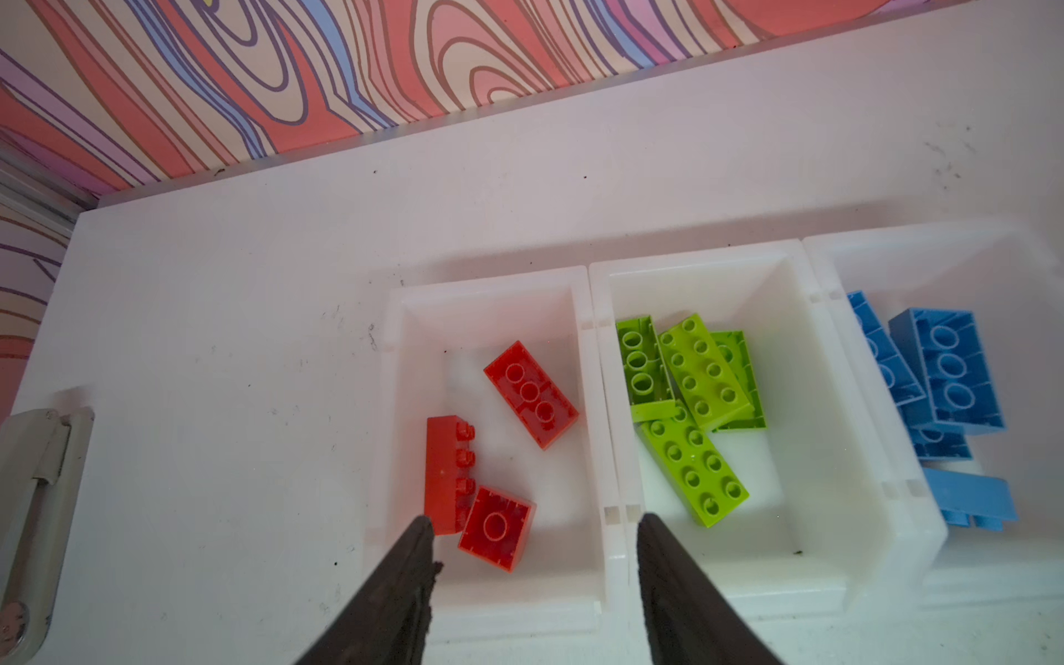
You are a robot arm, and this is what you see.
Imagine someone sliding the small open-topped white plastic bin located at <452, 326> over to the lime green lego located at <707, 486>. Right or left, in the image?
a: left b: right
b
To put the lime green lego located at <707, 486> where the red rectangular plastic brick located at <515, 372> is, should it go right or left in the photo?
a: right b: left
b
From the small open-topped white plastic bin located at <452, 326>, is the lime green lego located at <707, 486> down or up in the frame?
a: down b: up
a
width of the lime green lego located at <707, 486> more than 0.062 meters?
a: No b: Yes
a
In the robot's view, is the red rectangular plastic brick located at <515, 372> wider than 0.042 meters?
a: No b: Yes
a
